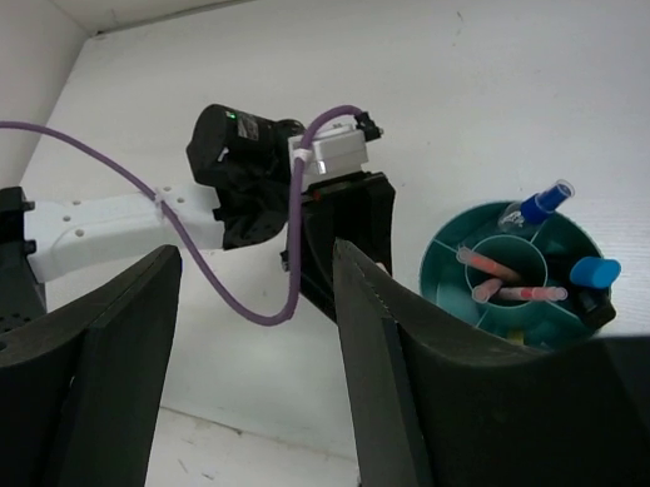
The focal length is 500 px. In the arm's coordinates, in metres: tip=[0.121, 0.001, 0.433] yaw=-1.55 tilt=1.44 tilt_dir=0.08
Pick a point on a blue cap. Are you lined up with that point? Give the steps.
Blue cap: pixel (594, 273)
Spot straight below the gripper: (468, 415)
Gap right in the picture ~ 0.126 m
Gap up in the picture ~ 0.077 m
Picture right, in the arm's axes = (cos(yaw), sin(yaw)) = (cos(-1.55), sin(-1.55)) = (0.021, -1.000)
Picture up, in the arm's axes = (-sin(yaw), cos(yaw)) = (1.000, 0.021)
Move = gap right * picture right + gap up * picture up = 0.126 * (0.021, -1.000) + 0.077 * (1.000, 0.021) = (0.080, -0.124) m
Goal = tip + move = (0.121, 0.001) + (0.080, -0.124) = (0.201, -0.123) m
Length of the move = sqrt(0.080**2 + (-0.124)**2) = 0.148 m
Lined up (within 0.02 m)? 0.148 >= 0.02, so no
